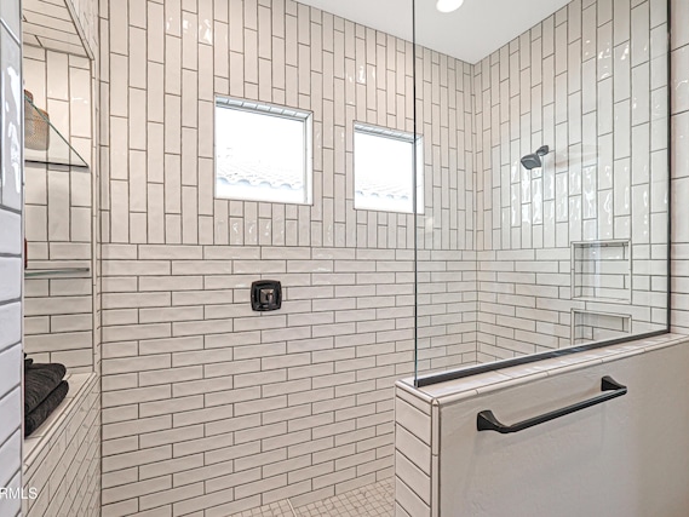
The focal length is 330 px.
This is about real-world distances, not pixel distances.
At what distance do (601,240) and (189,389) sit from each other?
213 centimetres

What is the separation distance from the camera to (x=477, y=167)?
2106mm

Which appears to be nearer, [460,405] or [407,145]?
[460,405]

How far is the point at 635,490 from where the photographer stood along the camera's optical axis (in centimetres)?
108

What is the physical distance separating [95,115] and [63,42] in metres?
0.26

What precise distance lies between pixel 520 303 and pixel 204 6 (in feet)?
7.65

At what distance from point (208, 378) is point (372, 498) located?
1.16 meters

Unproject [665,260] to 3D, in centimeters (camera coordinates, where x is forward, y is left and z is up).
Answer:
(134, -127, -1)

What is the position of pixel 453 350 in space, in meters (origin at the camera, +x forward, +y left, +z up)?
(1.20, -0.39, -0.33)

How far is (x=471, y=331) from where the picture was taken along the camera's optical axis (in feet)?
5.59

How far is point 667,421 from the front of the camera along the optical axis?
1.16 meters

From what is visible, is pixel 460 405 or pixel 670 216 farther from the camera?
pixel 670 216

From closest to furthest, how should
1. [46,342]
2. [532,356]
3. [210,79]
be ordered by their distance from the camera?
1. [532,356]
2. [46,342]
3. [210,79]

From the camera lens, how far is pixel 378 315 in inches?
80.9

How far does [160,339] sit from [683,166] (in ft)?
7.54

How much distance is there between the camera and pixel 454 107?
210 cm

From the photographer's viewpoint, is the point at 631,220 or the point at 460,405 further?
the point at 631,220

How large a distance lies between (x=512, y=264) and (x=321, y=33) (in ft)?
5.82

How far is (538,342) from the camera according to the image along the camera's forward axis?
65.7 inches

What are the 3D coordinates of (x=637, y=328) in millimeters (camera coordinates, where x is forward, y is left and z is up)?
(1346, -1166, -280)

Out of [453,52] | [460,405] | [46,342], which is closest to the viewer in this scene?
[460,405]

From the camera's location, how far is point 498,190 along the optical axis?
82.9 inches

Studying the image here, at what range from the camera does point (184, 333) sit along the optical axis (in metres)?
1.58
